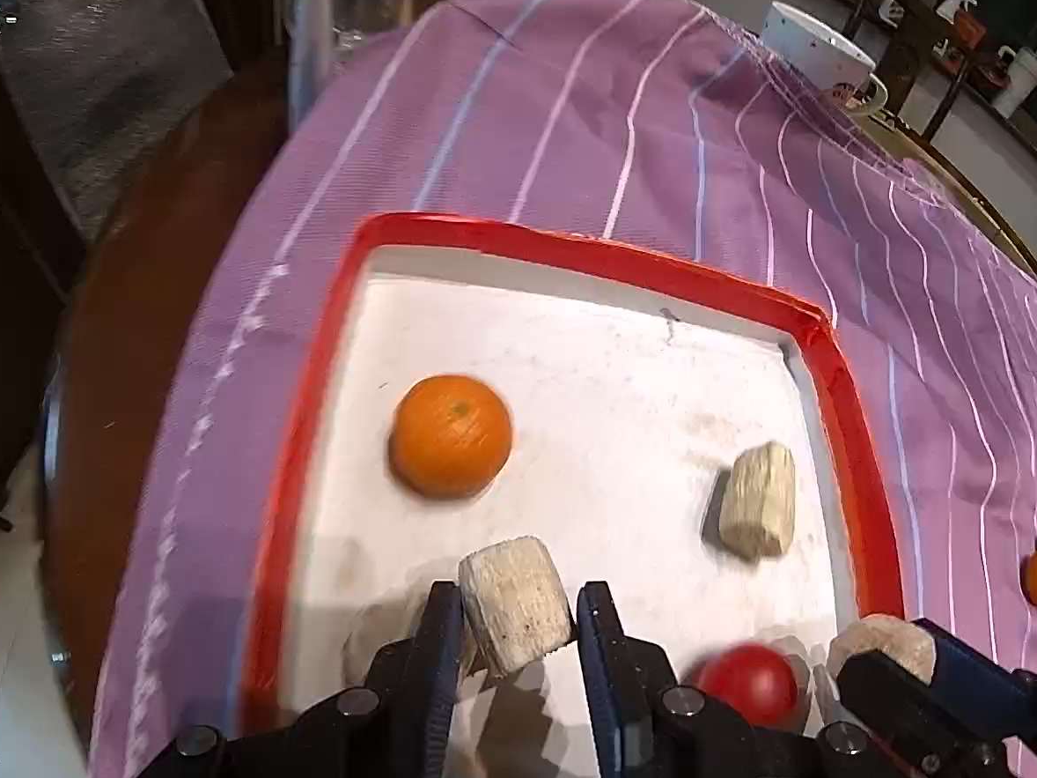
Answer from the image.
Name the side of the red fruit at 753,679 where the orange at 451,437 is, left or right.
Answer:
left
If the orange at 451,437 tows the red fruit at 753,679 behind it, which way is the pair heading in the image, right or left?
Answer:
left
